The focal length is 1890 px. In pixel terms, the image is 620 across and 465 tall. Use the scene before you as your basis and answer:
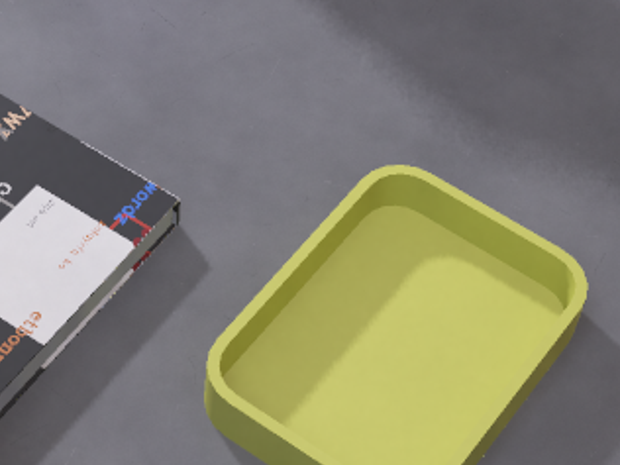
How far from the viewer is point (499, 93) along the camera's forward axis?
88.3cm

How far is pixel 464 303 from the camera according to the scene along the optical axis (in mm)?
805

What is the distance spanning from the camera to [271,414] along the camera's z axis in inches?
30.03

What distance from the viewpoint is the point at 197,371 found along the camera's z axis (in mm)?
775

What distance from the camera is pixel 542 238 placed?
0.80 metres

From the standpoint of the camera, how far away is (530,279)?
81.6 centimetres

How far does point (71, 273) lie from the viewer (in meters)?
0.78

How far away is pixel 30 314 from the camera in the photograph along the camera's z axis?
762 millimetres

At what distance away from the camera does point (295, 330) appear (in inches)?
31.04
